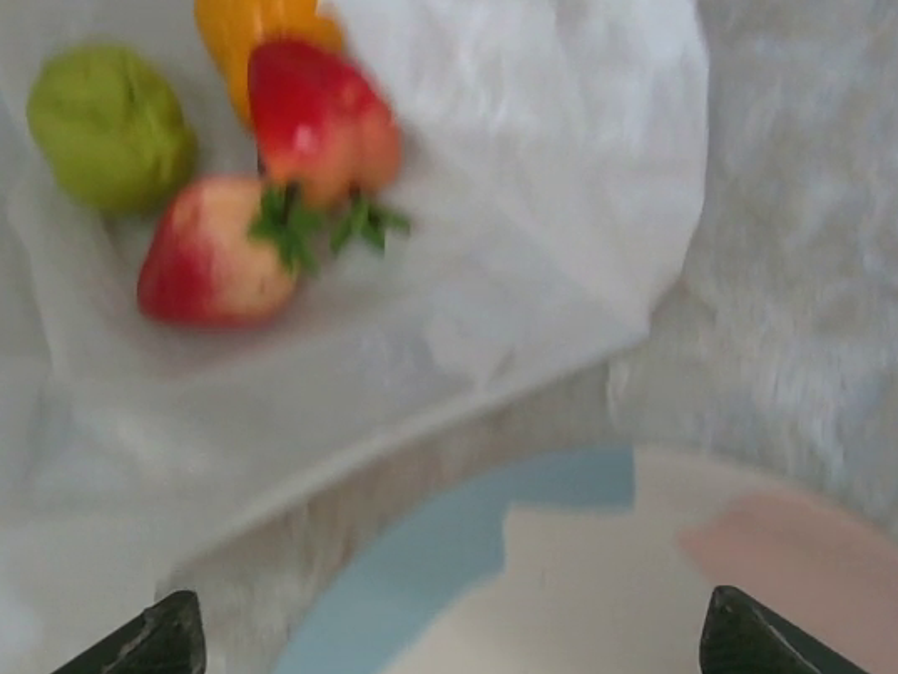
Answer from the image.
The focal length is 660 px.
**To grasp the green fruit, what opening width is needed?**
That'd be about 5.9 centimeters.

